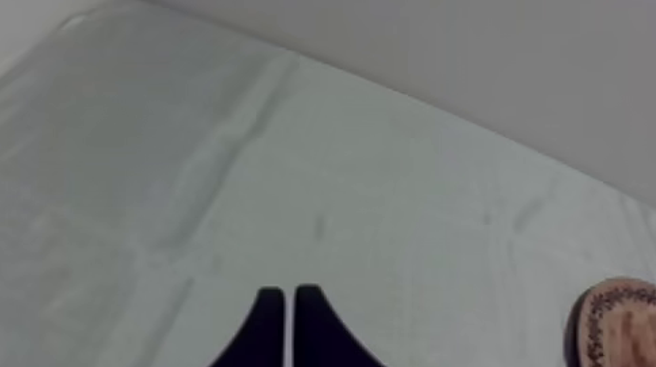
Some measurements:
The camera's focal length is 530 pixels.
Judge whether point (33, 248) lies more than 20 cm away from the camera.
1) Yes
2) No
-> 1)
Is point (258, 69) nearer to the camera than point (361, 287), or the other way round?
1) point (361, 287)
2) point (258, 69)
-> 1)
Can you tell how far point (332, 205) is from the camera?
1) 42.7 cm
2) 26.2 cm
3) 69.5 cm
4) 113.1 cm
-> 1)
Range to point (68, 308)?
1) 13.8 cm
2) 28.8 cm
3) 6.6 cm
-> 2)
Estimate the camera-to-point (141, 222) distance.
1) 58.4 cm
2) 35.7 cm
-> 2)
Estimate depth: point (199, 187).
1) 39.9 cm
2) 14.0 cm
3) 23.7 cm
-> 1)
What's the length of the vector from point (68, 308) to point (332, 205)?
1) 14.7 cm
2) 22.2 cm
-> 2)
